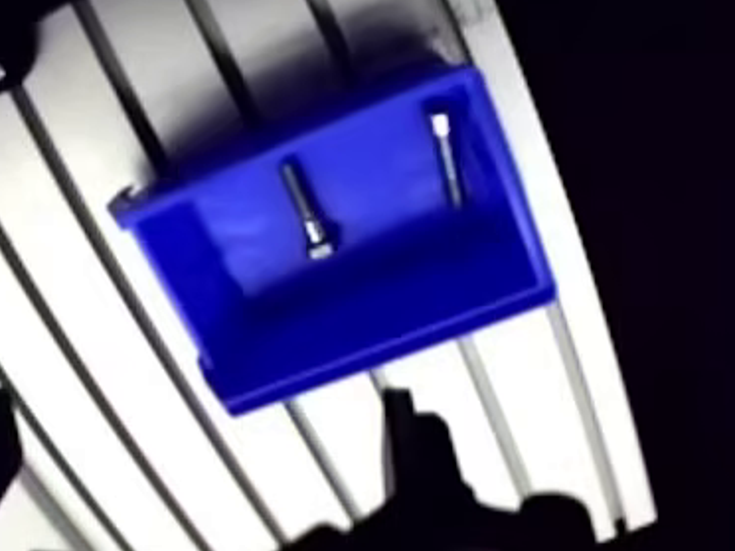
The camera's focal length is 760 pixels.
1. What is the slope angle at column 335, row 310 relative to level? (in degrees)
85 degrees
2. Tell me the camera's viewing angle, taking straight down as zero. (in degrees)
23 degrees
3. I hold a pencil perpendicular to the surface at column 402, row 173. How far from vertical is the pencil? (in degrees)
2 degrees
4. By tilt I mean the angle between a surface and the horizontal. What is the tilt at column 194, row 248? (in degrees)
62 degrees
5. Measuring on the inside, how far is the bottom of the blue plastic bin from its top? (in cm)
7.2 centimetres
